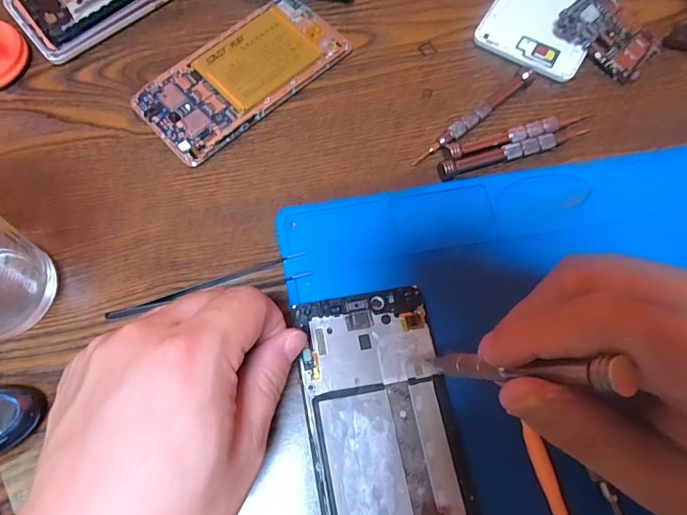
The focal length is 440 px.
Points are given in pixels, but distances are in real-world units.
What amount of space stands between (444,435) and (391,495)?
3.9cm

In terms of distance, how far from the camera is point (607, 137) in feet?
0.975

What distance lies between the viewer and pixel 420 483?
0.706ft

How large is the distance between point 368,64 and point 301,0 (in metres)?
0.073

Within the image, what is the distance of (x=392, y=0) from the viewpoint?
33.1cm

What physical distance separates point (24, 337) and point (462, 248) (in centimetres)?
25.3

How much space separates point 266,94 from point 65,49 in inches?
5.78

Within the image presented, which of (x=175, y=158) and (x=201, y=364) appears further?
(x=175, y=158)

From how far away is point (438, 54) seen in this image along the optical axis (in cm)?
31.4

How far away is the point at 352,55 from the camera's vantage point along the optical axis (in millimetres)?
308

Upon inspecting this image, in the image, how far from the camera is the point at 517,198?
0.276m

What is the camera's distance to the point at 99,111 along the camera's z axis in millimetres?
283

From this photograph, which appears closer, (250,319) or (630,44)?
(250,319)

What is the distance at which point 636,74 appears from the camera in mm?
313

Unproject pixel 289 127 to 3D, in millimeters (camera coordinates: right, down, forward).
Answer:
(-37, -86, 286)

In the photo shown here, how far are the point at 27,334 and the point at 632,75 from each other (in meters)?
0.413

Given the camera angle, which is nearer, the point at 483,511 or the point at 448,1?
the point at 483,511

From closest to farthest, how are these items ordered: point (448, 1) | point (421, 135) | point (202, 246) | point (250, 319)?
point (250, 319)
point (202, 246)
point (421, 135)
point (448, 1)

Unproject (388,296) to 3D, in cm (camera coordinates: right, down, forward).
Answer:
(2.4, 2.1, 24.5)

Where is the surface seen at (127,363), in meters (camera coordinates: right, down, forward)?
(-0.077, 0.038, 0.150)

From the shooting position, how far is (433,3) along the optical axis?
0.331 meters

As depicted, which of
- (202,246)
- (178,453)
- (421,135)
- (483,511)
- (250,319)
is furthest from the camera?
(421,135)

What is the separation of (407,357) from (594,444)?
0.326 ft
